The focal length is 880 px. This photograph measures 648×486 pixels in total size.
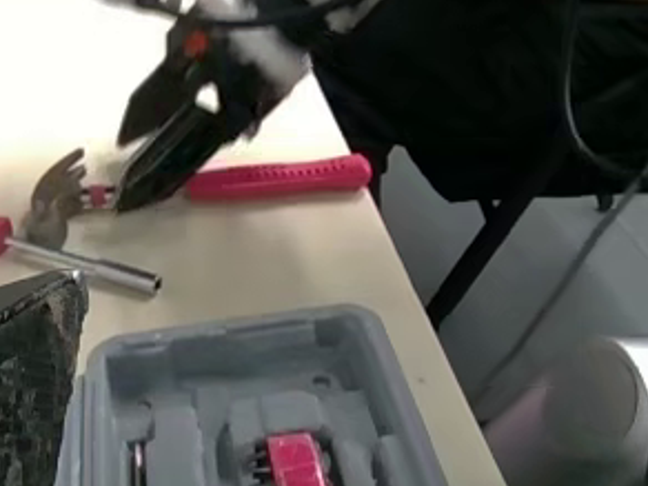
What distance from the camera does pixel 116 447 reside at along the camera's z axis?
11.95 inches

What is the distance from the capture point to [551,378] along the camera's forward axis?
0.46 meters

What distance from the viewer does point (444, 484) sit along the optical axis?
289mm

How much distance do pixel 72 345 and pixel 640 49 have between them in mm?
908

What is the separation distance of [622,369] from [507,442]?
82mm

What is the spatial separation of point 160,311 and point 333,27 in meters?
0.15

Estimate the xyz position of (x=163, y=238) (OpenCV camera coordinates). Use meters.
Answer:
(-0.078, -0.002, 0.426)

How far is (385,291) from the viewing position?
1.302 ft

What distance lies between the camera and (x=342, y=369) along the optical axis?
342 millimetres

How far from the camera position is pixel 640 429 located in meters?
0.40

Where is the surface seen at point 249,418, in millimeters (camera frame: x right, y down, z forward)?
(-26, 62, 313)

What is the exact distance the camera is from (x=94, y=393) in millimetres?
317

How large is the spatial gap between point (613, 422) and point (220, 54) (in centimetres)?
25.2

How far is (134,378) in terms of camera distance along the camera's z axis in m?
0.33

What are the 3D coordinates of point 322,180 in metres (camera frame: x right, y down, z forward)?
(0.000, -0.032, 0.459)

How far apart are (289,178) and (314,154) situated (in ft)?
0.14

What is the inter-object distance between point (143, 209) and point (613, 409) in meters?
0.25

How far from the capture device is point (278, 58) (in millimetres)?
407
